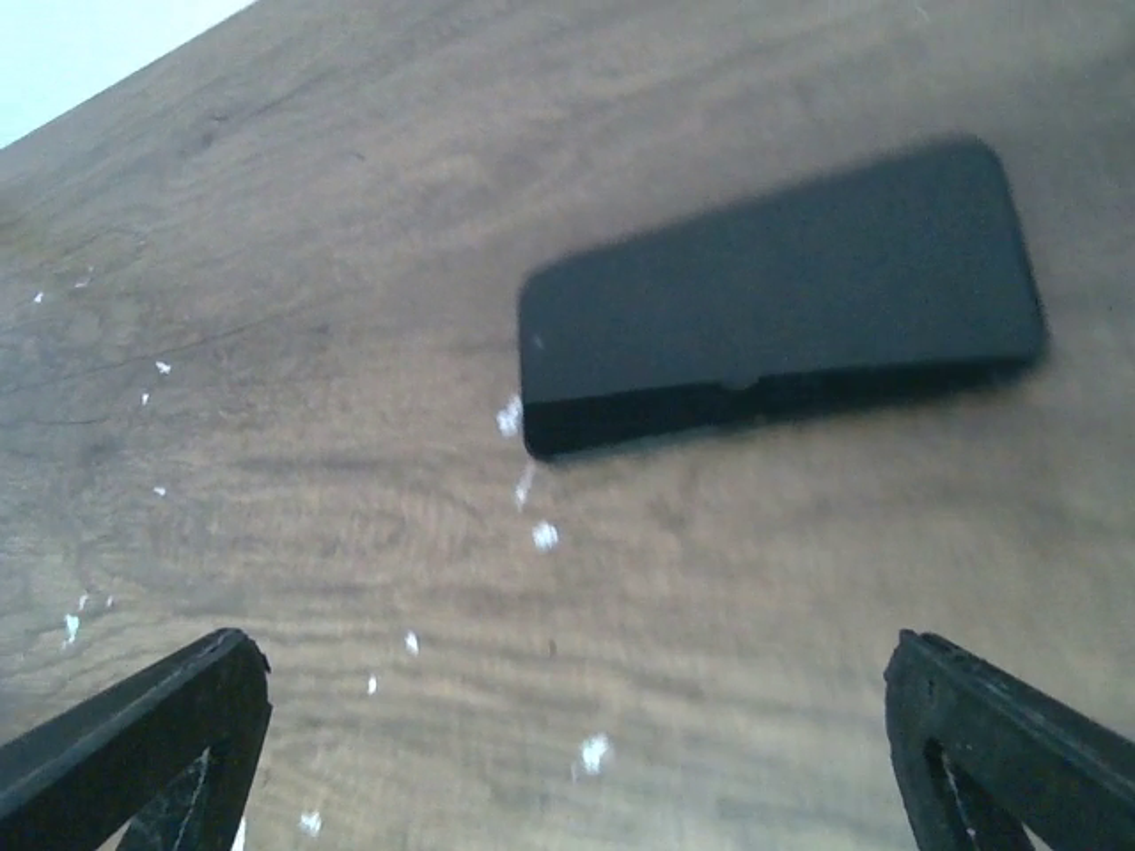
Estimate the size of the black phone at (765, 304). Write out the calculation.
Actual size: about 14.7 cm
Edge pixels: (519, 359), (1023, 248)
Size in pixels = sqrt((1023 - 519)^2 + (359 - 248)^2) = 516 px
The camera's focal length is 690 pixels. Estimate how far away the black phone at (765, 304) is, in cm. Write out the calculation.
Distance = focal length * actual size / size in pixels = 690 * 14.7 / 516 = 19.7 cm
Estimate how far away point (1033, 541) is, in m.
0.160
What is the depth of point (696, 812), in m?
0.183
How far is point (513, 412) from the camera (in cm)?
24.5
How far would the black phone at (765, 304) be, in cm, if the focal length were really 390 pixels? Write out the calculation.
Distance = focal length * actual size / size in pixels = 390 * 14.7 / 516 = 11.1 cm
